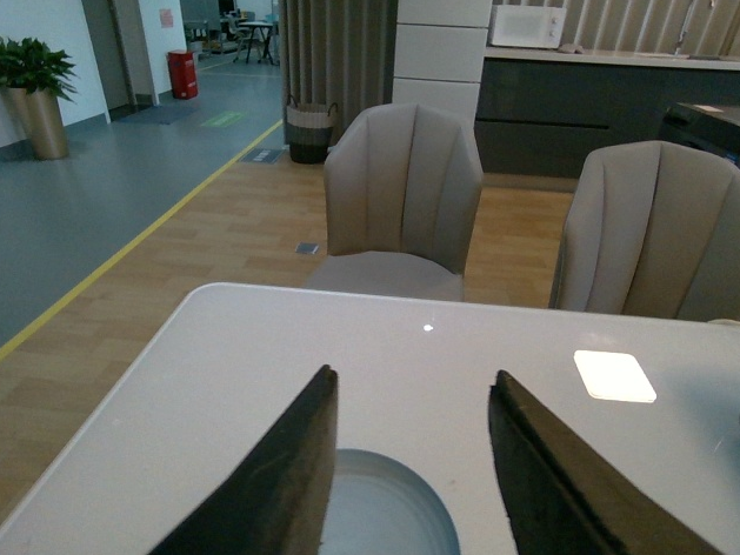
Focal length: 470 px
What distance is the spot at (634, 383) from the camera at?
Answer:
62.0 cm or so.
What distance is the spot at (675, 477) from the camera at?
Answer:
49.0 cm or so.
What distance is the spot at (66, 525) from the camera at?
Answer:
42.8 cm or so.
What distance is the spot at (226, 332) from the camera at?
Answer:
69.9 cm or so.
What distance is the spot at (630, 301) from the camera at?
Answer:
99.7 cm or so.
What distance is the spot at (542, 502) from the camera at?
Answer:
7.4 cm or so.
